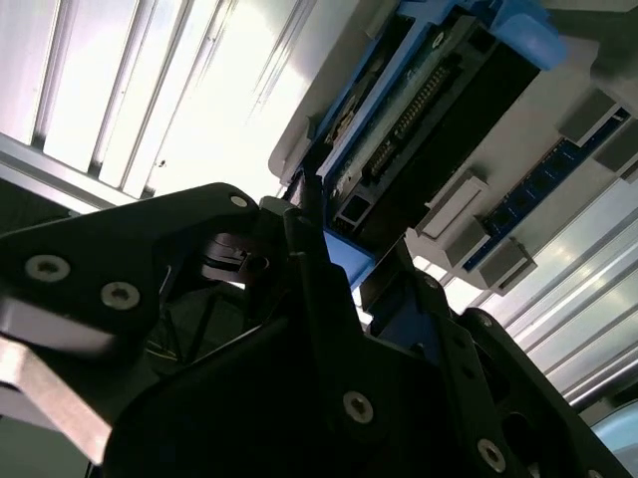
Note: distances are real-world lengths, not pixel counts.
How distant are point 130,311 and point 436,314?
74 mm

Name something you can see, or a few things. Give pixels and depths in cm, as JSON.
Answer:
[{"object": "disk", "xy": [419, 110], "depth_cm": 11.0}]

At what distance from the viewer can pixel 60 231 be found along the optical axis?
0.246 feet

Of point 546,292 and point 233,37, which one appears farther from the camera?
point 546,292

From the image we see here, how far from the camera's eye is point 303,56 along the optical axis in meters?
0.24

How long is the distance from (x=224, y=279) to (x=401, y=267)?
0.06m

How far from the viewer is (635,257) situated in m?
0.31

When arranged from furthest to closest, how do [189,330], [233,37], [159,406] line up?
[189,330] → [233,37] → [159,406]

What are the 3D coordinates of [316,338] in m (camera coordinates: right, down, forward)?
(0.000, 0.019, 0.075)

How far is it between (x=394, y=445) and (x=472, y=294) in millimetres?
294

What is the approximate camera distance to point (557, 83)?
236mm

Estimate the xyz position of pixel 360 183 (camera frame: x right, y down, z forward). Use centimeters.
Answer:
(1.3, -1.6, 11.9)

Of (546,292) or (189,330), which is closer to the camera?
(546,292)

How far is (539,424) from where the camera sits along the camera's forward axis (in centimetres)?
9.0

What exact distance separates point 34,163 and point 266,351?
0.29 m

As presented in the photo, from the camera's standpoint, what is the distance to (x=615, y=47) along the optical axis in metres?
0.11

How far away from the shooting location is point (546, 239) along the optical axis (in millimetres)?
297

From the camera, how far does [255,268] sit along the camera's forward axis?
11.6 cm
